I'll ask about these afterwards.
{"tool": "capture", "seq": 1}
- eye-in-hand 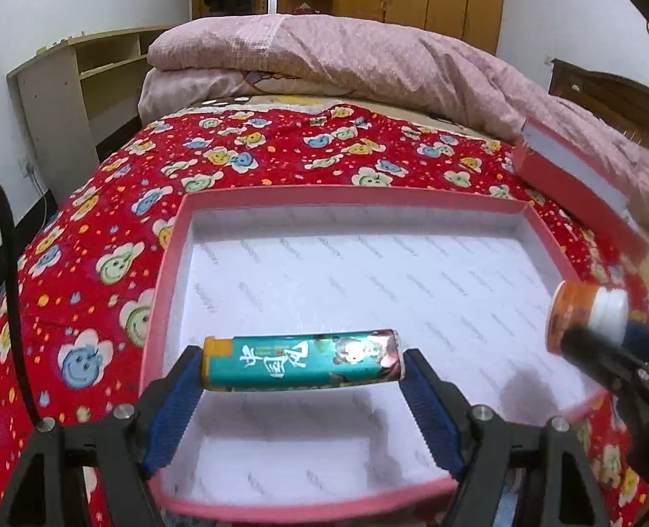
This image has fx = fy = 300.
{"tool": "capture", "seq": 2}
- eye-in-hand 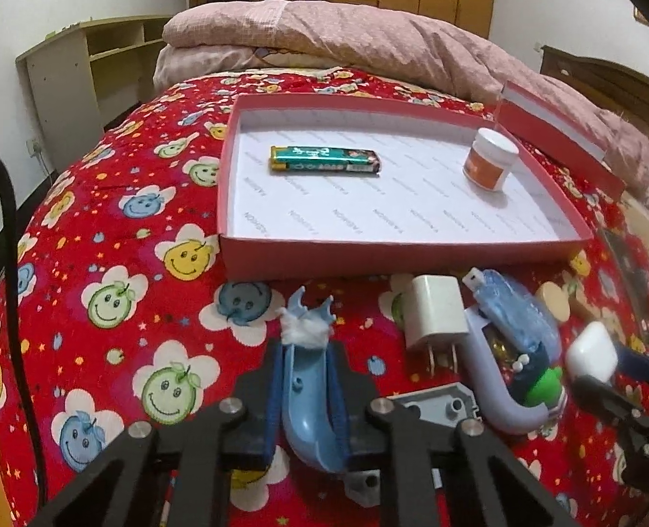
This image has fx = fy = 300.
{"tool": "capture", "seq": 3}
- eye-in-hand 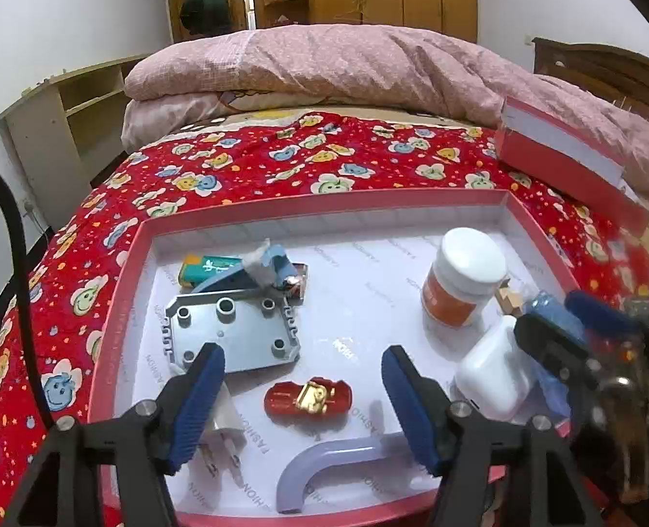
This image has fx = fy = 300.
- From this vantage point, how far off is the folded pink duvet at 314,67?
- approximately 54.2 cm
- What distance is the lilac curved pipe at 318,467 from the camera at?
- approximately 9.9 cm
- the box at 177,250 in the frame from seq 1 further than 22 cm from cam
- no
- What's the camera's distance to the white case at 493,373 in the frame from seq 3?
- approximately 12.2 cm
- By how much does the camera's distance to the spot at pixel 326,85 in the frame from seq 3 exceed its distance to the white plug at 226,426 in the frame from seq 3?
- approximately 45.0 cm
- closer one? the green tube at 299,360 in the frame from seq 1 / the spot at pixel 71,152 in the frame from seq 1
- the green tube at 299,360 in the frame from seq 1
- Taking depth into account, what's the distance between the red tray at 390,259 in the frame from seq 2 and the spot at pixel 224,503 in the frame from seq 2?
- approximately 12.2 cm
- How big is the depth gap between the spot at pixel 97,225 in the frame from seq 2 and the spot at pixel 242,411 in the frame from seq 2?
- approximately 7.9 cm
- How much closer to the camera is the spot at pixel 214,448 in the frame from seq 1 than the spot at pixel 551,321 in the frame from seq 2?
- 3.1 cm
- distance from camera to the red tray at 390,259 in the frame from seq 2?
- approximately 14.2 cm
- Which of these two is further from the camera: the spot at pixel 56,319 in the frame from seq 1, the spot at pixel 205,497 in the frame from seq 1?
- the spot at pixel 56,319 in the frame from seq 1
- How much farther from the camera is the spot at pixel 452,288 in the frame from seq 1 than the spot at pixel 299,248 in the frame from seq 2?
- 6.1 cm
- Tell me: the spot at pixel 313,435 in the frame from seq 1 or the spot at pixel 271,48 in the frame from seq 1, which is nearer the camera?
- the spot at pixel 313,435 in the frame from seq 1
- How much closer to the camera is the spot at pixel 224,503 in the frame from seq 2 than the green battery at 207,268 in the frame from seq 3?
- 12.2 cm
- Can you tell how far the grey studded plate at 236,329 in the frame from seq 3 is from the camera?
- approximately 14.5 cm
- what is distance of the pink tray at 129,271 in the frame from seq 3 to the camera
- approximately 15.1 cm
